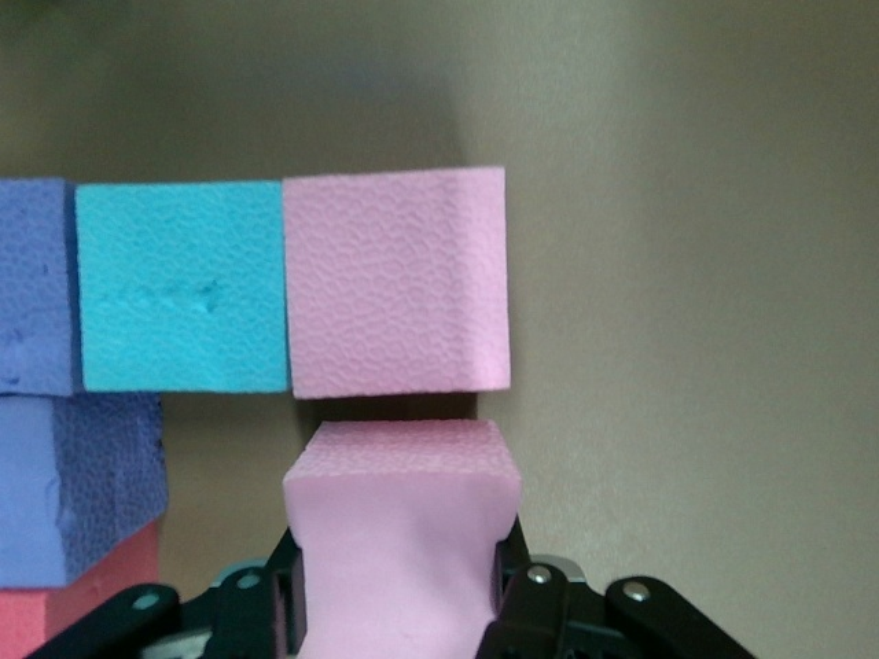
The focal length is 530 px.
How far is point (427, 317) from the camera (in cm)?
14.4
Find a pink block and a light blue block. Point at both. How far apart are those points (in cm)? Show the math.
Pink block: at (398, 254), depth: about 14.3 cm
Light blue block: at (181, 260), depth: about 14.7 cm
Offset across the image: about 6.1 cm
Depth offset = 14.7 - 14.3 = 0.4 cm
Distance = sqrt(offset across the image^2 + depth offset^2) = sqrt(6.1^2 + 0.4^2) = 6.1 cm
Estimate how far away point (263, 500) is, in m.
0.214
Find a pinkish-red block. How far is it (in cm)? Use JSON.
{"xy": [35, 617], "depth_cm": 15.7}
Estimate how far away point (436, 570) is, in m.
0.137
